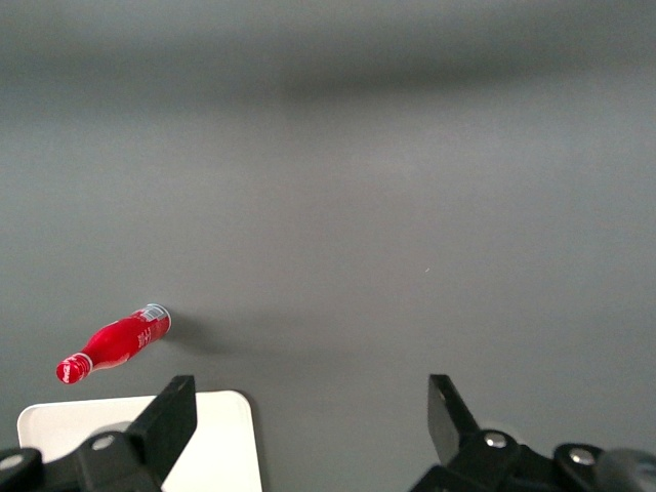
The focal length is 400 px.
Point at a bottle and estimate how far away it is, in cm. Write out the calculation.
Pixel: (126, 337)
Opposite edges: (102, 328), (124, 362)
Apparent span = √((124 - 102)² + (362 - 328)²) = 40 px
Physical span ≈ 5.2 cm
Distance = focal length · physical span / apparent span = 400 · 5.2 / 40 = 52.0 cm
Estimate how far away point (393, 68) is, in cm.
54.5
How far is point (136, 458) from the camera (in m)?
0.09
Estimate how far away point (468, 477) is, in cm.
7.8
